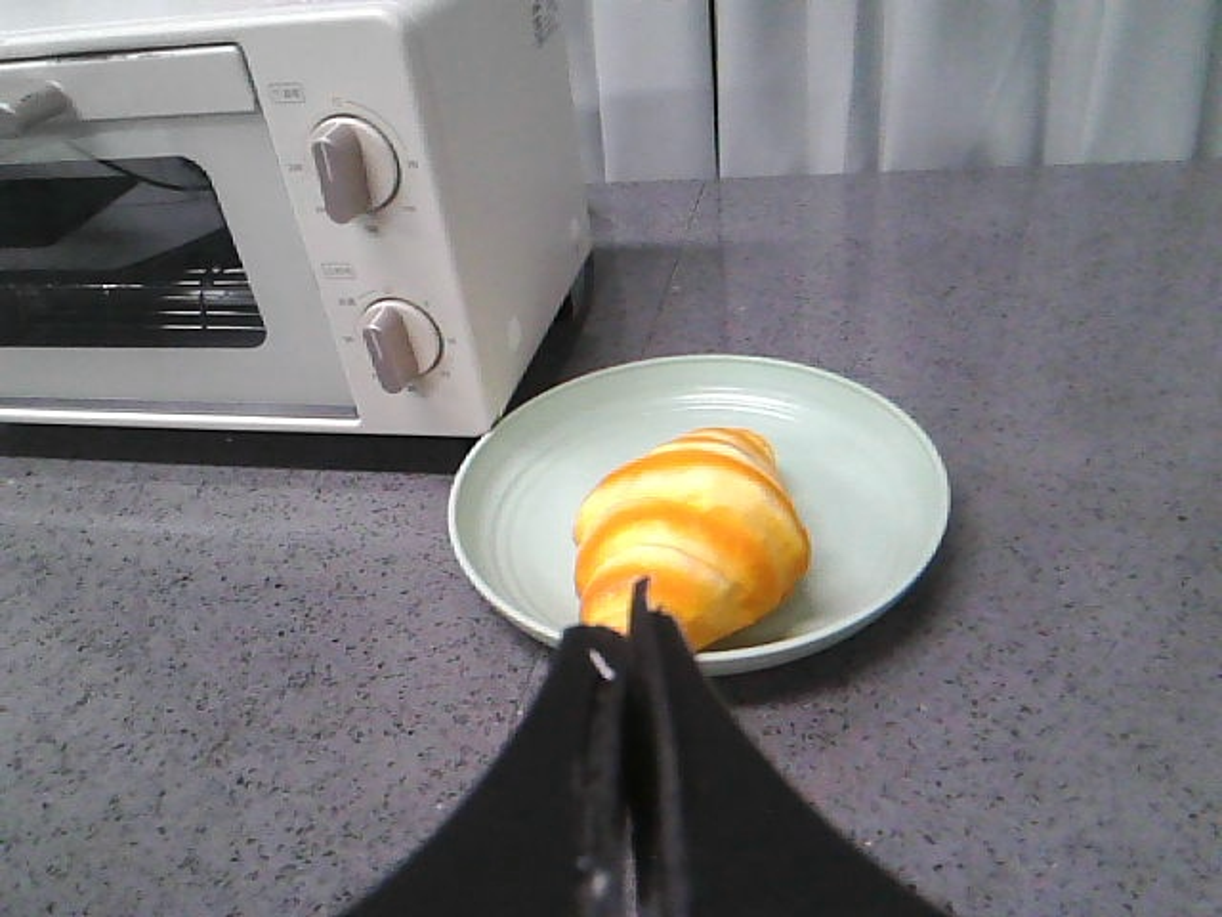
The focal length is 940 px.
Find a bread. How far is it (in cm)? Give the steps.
Location: (697, 516)
Edge pixels: (578, 594), (788, 497)
Size in pixels = √((788 − 578)² + (594 − 497)²) = 231 px
Real size ≈ 7.6 cm
Distance from the camera = focal length × real size ÷ size in pixels = 940 × 7.6 ÷ 231 = 30.9 cm
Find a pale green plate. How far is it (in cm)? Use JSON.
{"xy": [863, 469], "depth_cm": 39.7}
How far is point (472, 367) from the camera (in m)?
0.40
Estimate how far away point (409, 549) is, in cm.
40.0
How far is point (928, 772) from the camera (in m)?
0.29
